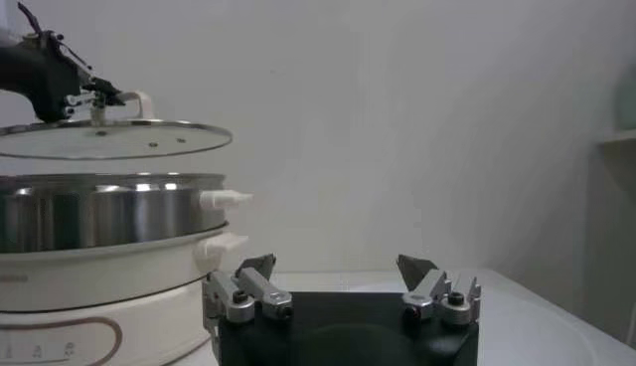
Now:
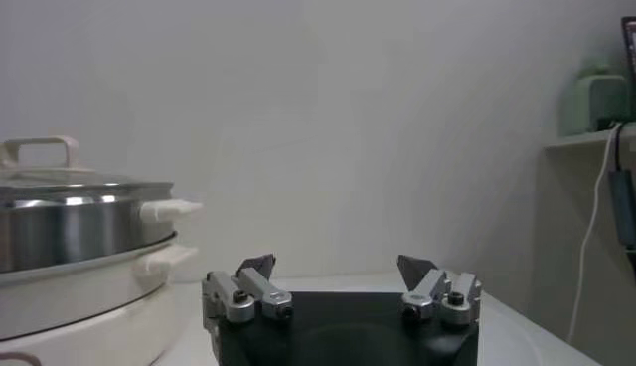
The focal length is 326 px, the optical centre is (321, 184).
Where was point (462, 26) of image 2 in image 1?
[506, 19]
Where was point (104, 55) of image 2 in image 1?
[159, 60]
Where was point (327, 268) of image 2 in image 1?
[366, 263]
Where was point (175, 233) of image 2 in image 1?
[226, 222]
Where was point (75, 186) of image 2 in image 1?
[144, 174]
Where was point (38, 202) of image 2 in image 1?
[114, 187]
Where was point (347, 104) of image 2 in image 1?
[386, 102]
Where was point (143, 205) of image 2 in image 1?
[202, 193]
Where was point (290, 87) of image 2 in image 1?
[330, 85]
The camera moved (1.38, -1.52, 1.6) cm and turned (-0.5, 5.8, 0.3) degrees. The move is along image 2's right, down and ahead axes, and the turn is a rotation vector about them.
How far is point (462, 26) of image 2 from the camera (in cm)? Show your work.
Match in image 1: (506, 19)
Lens distortion: small
Without the rotation = (506, 19) rotated by (0.5, -5.8, -0.3) degrees = (464, 23)
Disparity in y = 23 - 26 = -3 px, too small to triangulate
Estimated depth ≈ 75.4 cm
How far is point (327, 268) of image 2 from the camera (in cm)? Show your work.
Match in image 1: (366, 263)
Lens distortion: small
Without the rotation = (366, 263) rotated by (0.5, -5.8, -0.3) degrees = (333, 259)
Disparity in y = 259 - 268 = -9 px, too small to triangulate
Estimated depth ≈ 75.0 cm
